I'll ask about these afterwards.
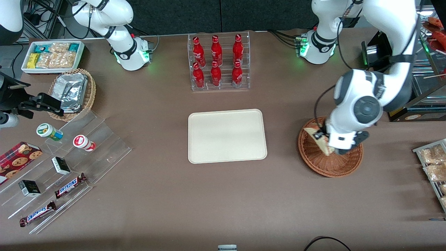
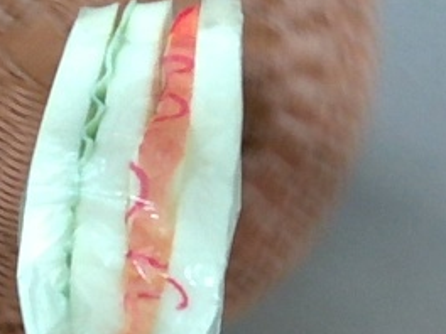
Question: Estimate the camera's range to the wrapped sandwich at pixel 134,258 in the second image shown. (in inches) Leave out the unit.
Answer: 5.4

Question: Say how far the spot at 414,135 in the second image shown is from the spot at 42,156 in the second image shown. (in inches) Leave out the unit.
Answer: 8.5

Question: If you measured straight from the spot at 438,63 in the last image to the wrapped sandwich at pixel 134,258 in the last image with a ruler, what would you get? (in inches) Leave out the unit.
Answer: 8.7

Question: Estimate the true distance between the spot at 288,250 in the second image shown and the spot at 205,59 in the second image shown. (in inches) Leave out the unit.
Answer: 5.2

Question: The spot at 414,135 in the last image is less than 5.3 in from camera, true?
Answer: Nope.

